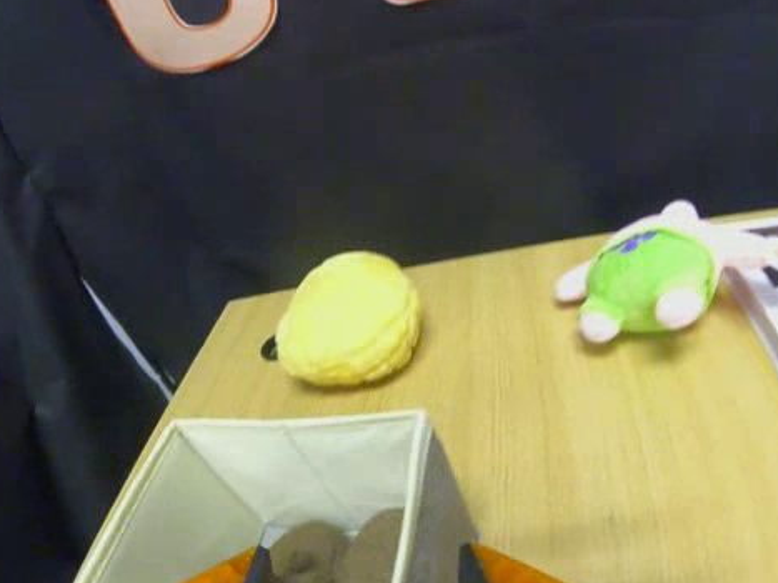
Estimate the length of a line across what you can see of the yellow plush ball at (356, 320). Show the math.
Actual size ≈ 14.7 cm
Endpoints: (279, 320), (422, 320)
Size in pixels = 422 − 279 = 143 px
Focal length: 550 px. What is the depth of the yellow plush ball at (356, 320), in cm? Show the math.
Distance = focal length × actual size ÷ size in pixels = 550 × 14.7 ÷ 143 = 56.5 cm
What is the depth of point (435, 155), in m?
0.72
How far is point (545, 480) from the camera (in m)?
0.42
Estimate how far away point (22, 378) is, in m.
0.81
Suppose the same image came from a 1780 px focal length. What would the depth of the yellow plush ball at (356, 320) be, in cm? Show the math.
Distance = focal length × actual size ÷ size in pixels = 1780 × 14.7 ÷ 143 = 183.0 cm
